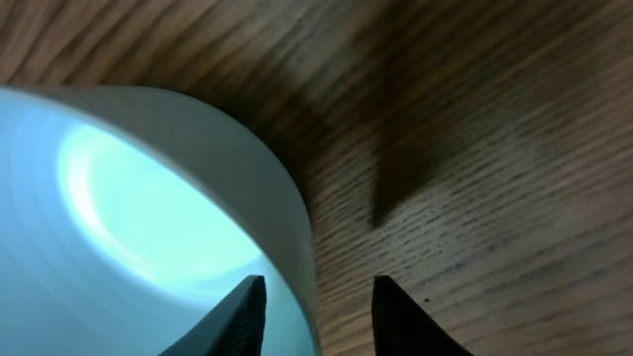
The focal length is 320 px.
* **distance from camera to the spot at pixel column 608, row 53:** 73 mm.
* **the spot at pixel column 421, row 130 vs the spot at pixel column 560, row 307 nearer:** The spot at pixel column 421, row 130.
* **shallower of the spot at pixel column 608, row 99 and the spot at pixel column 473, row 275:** The spot at pixel column 608, row 99.
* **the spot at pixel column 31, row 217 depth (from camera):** 103 mm.
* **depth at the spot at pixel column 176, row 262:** 126 mm.
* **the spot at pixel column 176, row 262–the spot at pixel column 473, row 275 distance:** 110 mm.
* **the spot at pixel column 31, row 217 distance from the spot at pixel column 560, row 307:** 179 mm.
